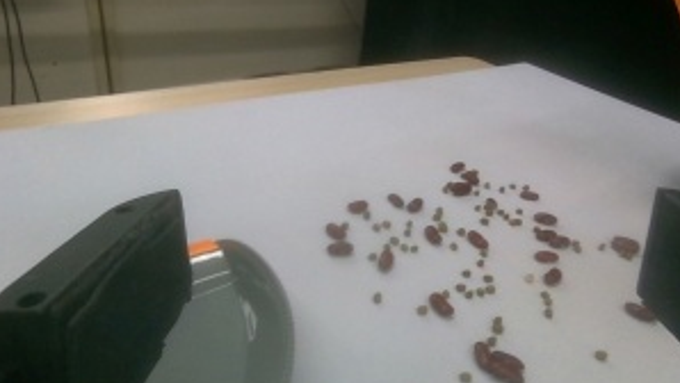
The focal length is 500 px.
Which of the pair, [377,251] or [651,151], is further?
[651,151]

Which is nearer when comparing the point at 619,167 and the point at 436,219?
the point at 436,219

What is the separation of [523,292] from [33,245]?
27.0cm

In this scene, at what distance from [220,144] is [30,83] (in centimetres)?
118.6

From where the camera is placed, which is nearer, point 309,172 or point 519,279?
point 519,279

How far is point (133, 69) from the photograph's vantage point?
148.7 centimetres

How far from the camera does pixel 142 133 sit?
0.39 metres

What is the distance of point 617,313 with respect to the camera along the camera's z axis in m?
0.27

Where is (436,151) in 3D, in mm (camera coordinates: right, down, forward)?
(84, -34, 423)

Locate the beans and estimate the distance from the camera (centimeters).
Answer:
[475,235], 31.4 centimeters

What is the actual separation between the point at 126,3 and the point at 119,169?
4.077 ft

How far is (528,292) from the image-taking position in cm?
27.8

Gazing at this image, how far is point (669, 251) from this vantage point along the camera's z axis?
8.3cm

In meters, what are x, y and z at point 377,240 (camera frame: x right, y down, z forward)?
(0.024, 0.030, 0.307)

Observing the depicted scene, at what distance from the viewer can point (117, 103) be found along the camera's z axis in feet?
1.58

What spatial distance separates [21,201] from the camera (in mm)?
304

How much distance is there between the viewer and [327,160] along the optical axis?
38.6 cm

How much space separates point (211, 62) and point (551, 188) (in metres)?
1.42
